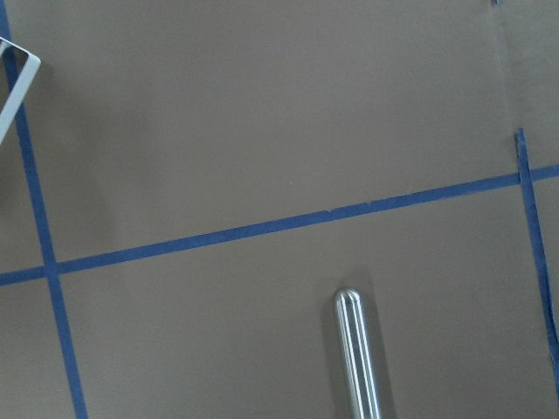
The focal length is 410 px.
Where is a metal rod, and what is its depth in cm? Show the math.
Position in the image: (360, 373)
Opposite edges: (343, 356), (370, 352)
Span in pixels = √((370 − 343)² + (356 − 352)²) = 27 px
Real span ≈ 2.2 cm
Depth = focal length × real span ÷ span in pixels = 410 × 2.2 ÷ 27 = 33.4 cm
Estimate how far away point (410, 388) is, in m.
0.341
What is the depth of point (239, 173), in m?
0.334
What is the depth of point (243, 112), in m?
0.333
